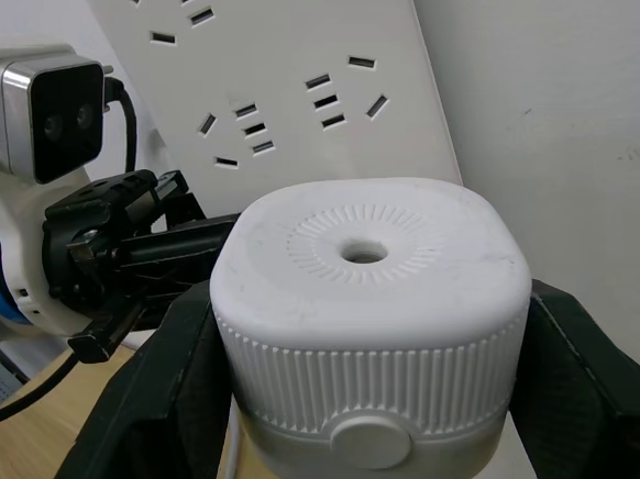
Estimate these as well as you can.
Give me the depth of pixel (594, 178). Give it in inches. Number only.
6.6
How much more depth does pixel (35, 437) have than pixel (285, 271)? Give it in inches. Number only.
16.5
For this image, determine the depth of pixel (262, 214). Give it in inches. Number only.
3.7
Is pixel (29, 289) less than 10 inches away from where the picture was taken?
yes
Distance of pixel (200, 379) from camera < 6.5 inches?
yes
I'm wondering how far pixel (200, 379) is from pixel (35, 437). Give it in inches. Number only.
22.1
what depth is pixel (474, 458) at
Give it in inches. Number only.
2.9
Now find how far pixel (29, 289) is from pixel (262, 214). Give it in inches. Number only.
4.5
